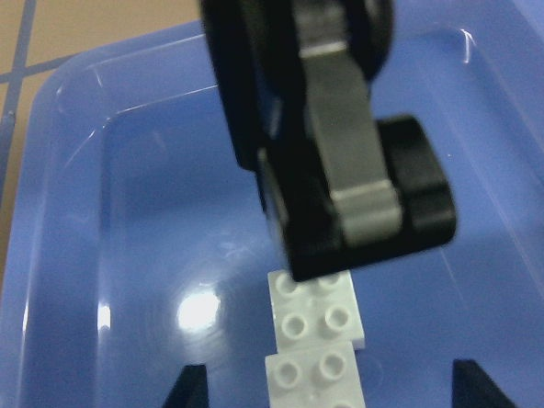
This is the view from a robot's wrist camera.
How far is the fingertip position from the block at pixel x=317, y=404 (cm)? 1.8
